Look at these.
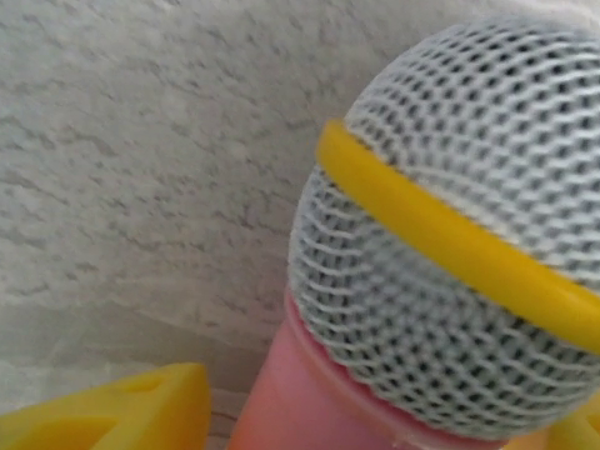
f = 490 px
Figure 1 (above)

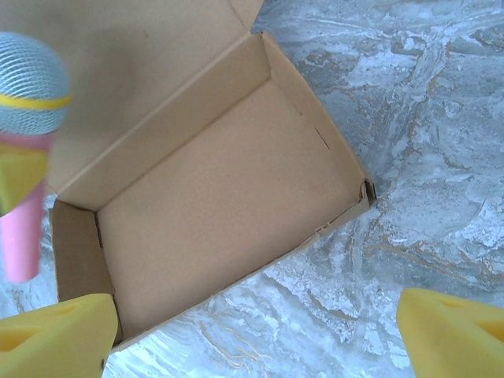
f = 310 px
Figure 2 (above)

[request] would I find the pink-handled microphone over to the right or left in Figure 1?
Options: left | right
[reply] right
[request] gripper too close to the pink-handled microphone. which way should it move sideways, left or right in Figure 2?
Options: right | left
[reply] right
